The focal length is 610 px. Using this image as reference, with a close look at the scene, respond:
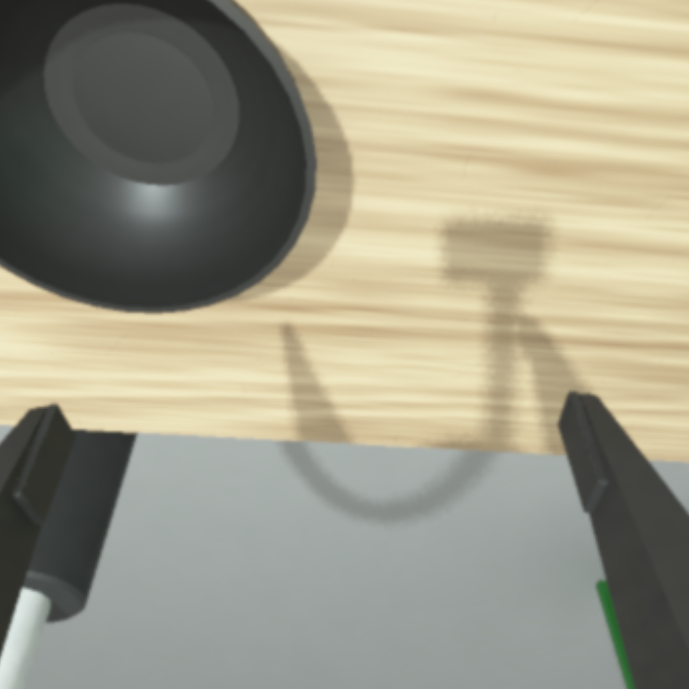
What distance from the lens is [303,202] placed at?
7.28 inches

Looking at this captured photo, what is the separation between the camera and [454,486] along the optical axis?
1.577 m

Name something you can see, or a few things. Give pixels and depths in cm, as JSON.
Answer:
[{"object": "bowl", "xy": [98, 120], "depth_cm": 20.8}]

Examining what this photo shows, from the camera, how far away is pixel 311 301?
27.6 cm

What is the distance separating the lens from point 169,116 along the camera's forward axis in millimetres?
207

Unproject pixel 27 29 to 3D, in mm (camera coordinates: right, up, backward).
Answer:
(-97, 97, -180)

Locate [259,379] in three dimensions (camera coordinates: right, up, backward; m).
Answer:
(-0.043, -0.017, -0.315)

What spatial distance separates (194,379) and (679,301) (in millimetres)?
234

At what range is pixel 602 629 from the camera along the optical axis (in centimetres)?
225.0

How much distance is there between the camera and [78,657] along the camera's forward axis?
8.003 feet

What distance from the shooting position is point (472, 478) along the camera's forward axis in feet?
5.086

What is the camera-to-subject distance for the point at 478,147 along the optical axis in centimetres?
22.0
